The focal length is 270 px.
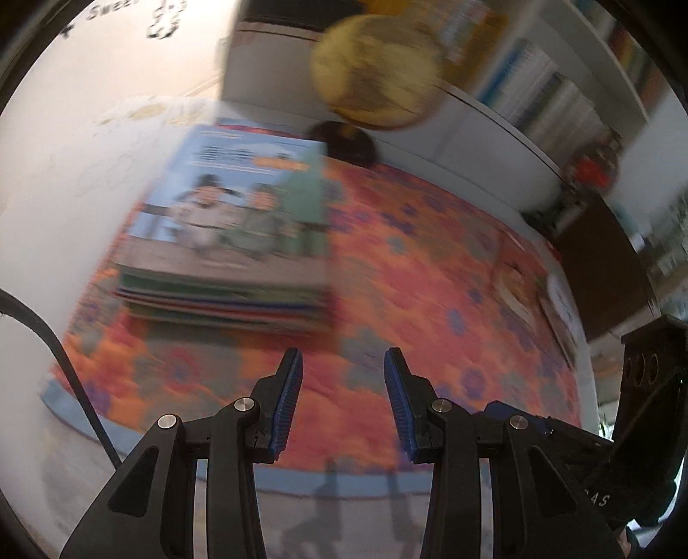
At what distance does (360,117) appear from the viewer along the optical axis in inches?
12.75

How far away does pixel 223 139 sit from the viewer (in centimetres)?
24.7

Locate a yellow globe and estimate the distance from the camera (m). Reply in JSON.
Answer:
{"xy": [379, 73], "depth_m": 0.243}

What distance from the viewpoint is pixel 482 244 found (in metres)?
0.405

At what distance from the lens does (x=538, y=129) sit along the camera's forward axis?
1.424ft

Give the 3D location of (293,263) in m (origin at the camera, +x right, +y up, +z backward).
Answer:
(-0.036, 0.017, -0.196)

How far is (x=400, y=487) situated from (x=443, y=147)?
61.3 centimetres

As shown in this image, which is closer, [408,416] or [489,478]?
[408,416]

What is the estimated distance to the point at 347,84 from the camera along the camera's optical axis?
0.873 ft

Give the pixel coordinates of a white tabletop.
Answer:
[56, 194]

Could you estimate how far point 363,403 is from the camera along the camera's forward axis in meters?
0.208

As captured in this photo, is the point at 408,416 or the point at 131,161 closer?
the point at 408,416

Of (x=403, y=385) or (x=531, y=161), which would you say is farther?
(x=531, y=161)

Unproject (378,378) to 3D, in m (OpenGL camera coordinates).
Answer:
(0.033, -0.082, -0.224)

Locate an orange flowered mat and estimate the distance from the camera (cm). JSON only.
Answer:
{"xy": [430, 275], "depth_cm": 31.4}

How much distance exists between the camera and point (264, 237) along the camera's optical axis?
19.9cm

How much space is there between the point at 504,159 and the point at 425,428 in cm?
65.9

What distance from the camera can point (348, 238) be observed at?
0.296 m

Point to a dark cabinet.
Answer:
[602,254]

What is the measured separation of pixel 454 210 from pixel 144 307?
0.473m

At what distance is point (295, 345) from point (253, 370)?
42 mm
